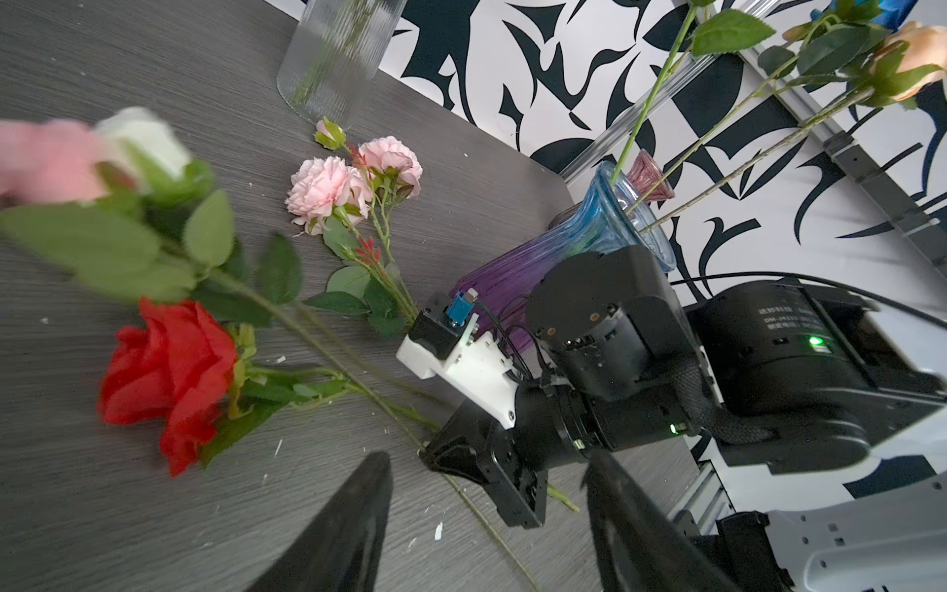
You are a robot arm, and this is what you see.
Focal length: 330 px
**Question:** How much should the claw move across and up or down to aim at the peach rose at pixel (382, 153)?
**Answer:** Left 0.109 metres, then up 0.044 metres

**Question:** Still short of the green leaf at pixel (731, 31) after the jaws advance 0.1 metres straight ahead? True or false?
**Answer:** True

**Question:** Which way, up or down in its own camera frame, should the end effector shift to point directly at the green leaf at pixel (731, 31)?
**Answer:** Up

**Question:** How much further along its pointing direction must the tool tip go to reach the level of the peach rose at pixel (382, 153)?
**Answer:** 0.330 metres

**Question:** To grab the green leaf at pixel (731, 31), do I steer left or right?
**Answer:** Right

